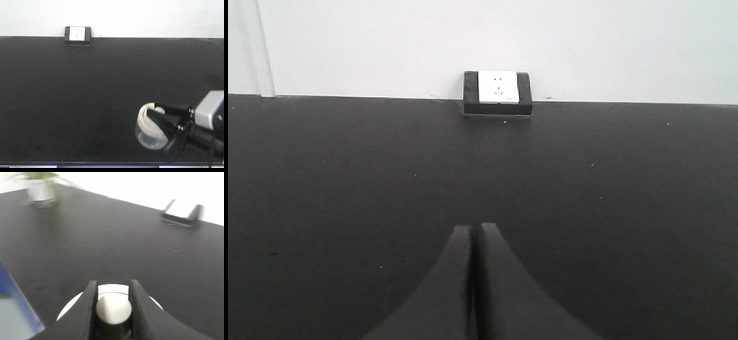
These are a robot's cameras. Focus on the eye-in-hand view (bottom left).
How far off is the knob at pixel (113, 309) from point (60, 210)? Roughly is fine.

95 cm

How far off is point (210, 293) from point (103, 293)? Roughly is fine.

37 cm

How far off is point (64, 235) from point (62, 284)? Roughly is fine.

29 cm

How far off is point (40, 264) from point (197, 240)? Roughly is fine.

55 cm

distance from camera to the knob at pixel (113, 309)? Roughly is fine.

10 cm

